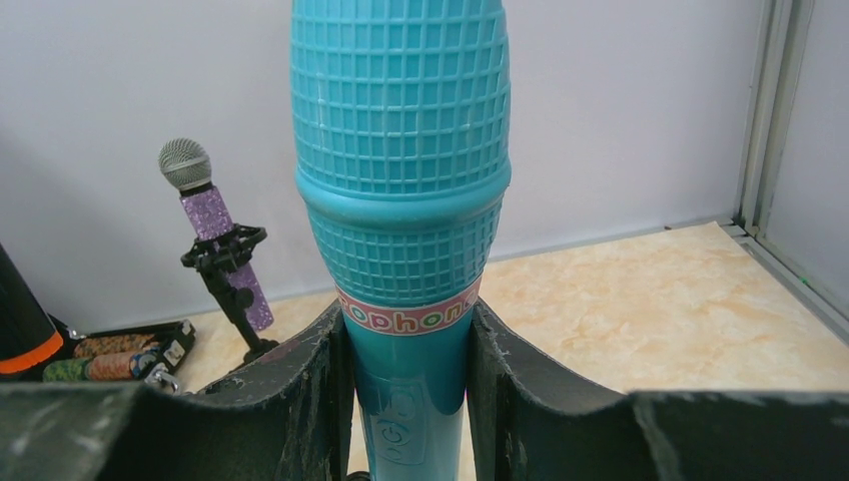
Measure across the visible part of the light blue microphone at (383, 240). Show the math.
True size ≈ 3.5 cm
Opposite edges: (316, 241), (492, 239)
Apparent size = √((492 − 316)² + (241 − 239)²) = 176 px
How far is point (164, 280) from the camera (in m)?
0.730
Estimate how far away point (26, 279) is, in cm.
73.7
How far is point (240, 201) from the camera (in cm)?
64.6
